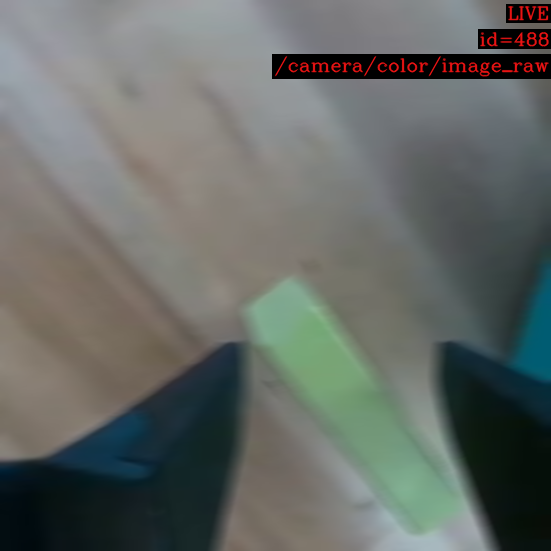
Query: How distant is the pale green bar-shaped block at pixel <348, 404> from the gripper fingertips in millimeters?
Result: The straight-line distance between the gripper tips and the pale green bar-shaped block at pixel <348, 404> is 9 mm.
